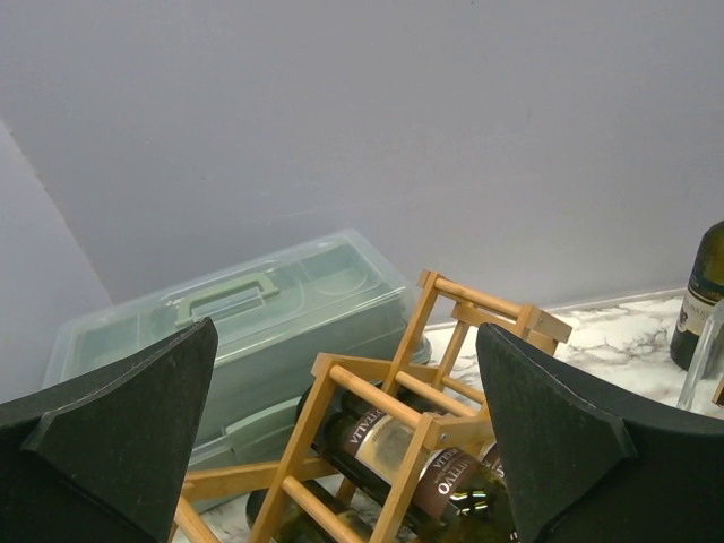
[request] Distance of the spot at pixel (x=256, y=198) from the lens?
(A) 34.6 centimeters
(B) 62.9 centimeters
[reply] (B) 62.9 centimeters
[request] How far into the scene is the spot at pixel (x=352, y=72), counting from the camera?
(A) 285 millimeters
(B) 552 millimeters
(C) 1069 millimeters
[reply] (B) 552 millimeters
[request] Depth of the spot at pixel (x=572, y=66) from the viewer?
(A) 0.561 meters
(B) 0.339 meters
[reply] (A) 0.561 meters
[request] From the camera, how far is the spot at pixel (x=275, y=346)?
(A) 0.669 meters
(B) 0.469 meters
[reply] (B) 0.469 meters
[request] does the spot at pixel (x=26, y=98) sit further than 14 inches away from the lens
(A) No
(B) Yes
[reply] (B) Yes
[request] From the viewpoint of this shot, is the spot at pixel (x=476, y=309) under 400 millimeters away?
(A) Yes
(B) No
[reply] (B) No
